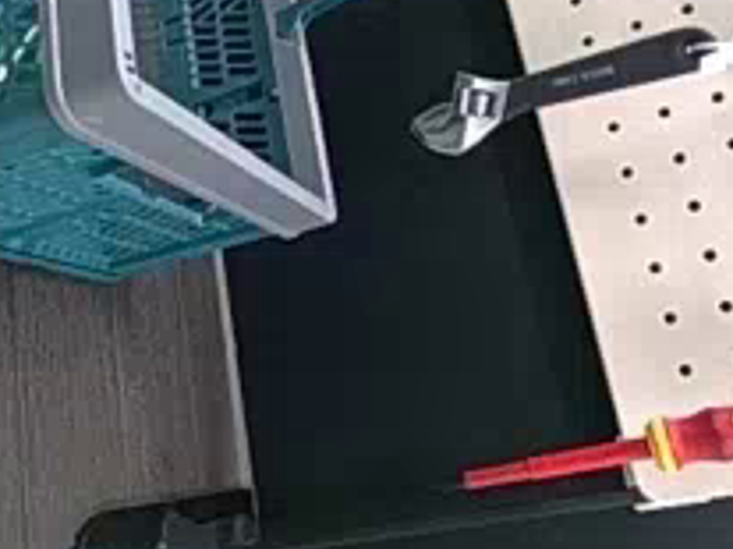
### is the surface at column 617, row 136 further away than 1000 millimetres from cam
no

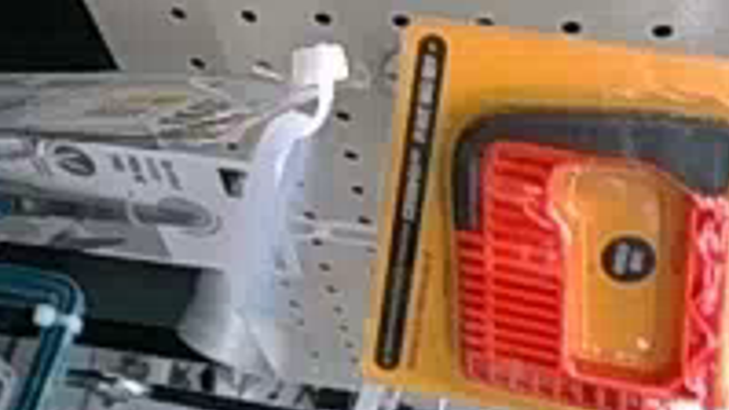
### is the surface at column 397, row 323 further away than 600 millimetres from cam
no

